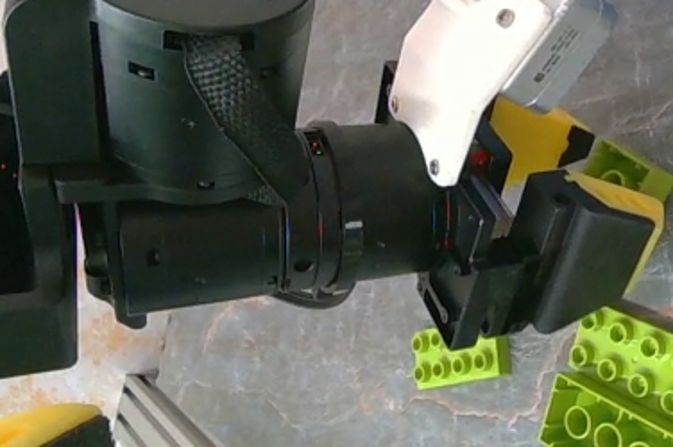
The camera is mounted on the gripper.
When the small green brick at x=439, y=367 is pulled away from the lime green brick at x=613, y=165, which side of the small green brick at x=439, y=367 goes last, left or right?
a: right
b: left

a

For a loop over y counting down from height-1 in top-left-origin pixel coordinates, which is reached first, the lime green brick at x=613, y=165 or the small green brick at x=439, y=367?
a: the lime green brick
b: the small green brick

b

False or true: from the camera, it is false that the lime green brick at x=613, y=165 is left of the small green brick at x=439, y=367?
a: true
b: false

a

